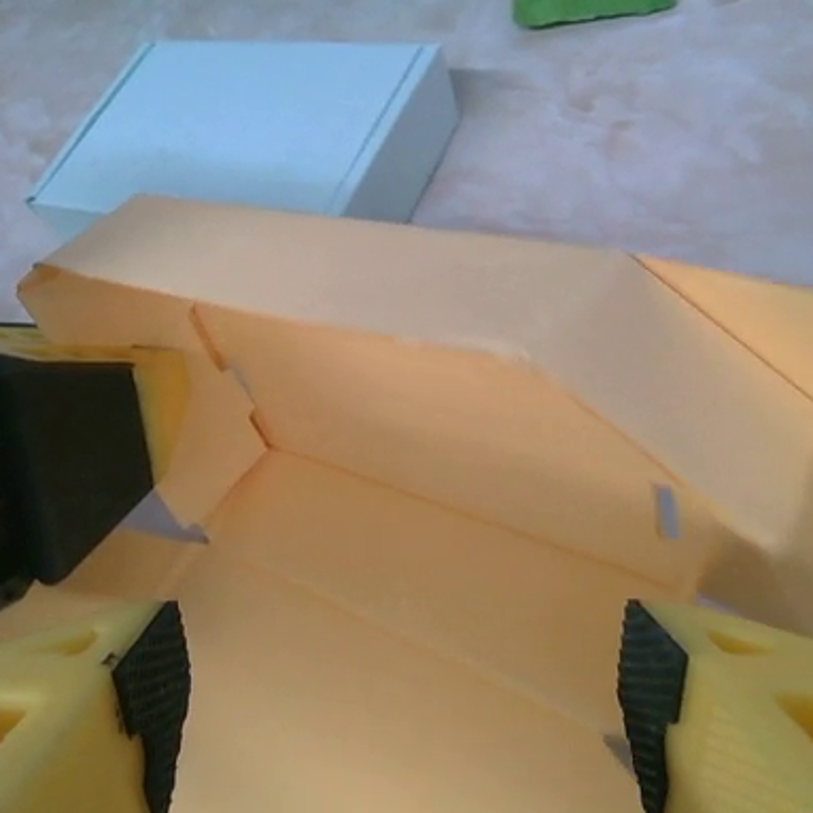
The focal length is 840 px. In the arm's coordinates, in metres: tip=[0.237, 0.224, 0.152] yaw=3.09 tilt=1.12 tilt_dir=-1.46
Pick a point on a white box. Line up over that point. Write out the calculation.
White box: pixel (336, 128)
Going straight down, the gripper lands at: (575, 795)
Error right in the picture ≈ -0.056 m
Error up in the picture ≈ 0.217 m
Picture right, in the arm's axes = (cos(yaw), sin(yaw)) = (cos(3.09), sin(3.09)) = (-0.999, 0.052)
Picture up, in the arm's axes = (-sin(yaw), cos(yaw)) = (-0.052, -0.999)
Move = error right × picture right + error up × picture up = -0.056 × (-0.999, 0.052) + 0.217 × (-0.052, -0.999) = (0.045, -0.220) m
New position = tip + move = (0.237, 0.224) + (0.045, -0.220) = (0.282, 0.004) m
Length of the move = √(0.045² + (-0.220)²) = 0.225 m
Lined up already (within 0.02 m)? 0.225 ≥ 0.02, so no
